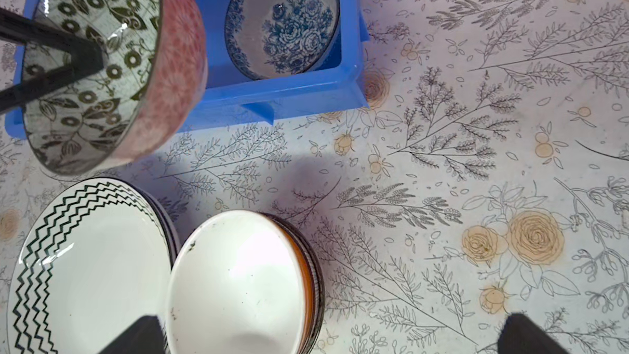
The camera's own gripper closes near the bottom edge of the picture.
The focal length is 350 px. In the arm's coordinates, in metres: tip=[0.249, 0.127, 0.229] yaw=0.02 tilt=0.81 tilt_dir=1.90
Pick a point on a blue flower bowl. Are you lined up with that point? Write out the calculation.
Blue flower bowl: pixel (284, 17)
Spot straight below the gripper: (407, 278)
Error right in the picture ~ -0.107 m
Error up in the picture ~ 0.239 m
Picture right, in the arm's axes = (cos(yaw), sin(yaw)) = (cos(0.02), sin(0.02)) = (1.000, 0.020)
Picture up, in the arm's axes = (-sin(yaw), cos(yaw)) = (-0.020, 1.000)
Move = error right * picture right + error up * picture up = -0.107 * (1.000, 0.020) + 0.239 * (-0.020, 1.000) = (-0.112, 0.237) m
New position = tip + move = (0.249, 0.127) + (-0.112, 0.237) = (0.137, 0.364) m
Distance to move = sqrt((-0.112)**2 + 0.237**2) = 0.262 m
Lined up (within 0.02 m)? 0.262 >= 0.02, so no
